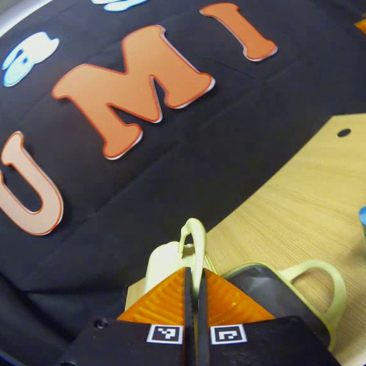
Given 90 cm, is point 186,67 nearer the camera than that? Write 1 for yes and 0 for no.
1
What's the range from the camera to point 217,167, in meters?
Approximately 0.614 m.
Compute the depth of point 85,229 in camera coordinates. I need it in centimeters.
Approximately 61.0 cm.
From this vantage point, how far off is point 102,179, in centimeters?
Approximately 58.1 cm.
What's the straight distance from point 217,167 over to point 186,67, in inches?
Approximately 14.1 in.
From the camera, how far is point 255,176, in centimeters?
Approximately 63.1 cm.
